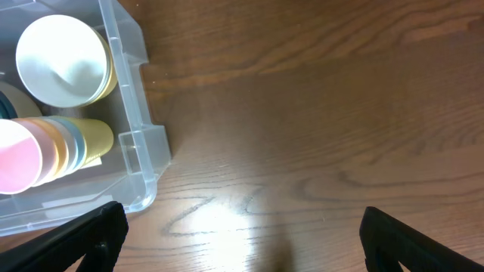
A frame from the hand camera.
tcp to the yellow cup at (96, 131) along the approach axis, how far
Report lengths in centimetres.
24.2
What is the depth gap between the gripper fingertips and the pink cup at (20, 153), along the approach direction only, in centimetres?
13.9
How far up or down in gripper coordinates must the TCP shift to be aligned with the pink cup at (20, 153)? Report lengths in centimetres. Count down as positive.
4.6
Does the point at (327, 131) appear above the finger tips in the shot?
yes
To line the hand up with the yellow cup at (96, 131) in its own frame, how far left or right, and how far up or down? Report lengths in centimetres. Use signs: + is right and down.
[-20.5, 6.8]
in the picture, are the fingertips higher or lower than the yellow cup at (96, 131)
lower
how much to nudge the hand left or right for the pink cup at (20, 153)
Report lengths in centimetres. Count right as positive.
-21.9
